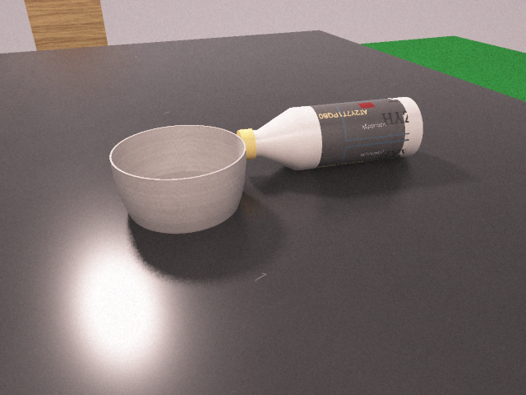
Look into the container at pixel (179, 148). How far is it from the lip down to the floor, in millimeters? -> About 46 mm.
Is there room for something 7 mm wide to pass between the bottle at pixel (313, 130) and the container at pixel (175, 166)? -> Yep.
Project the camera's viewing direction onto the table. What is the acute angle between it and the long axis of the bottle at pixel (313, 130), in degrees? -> About 75°.
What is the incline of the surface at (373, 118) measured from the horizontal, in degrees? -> About 45°.
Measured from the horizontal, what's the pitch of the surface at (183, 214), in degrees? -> About 81°.
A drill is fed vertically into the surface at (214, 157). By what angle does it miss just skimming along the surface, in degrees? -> About 9°.
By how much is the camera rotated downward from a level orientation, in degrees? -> About 30°.
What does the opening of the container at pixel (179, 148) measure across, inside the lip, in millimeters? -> About 110 mm.
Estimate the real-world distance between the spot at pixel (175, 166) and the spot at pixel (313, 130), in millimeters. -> About 139 mm.
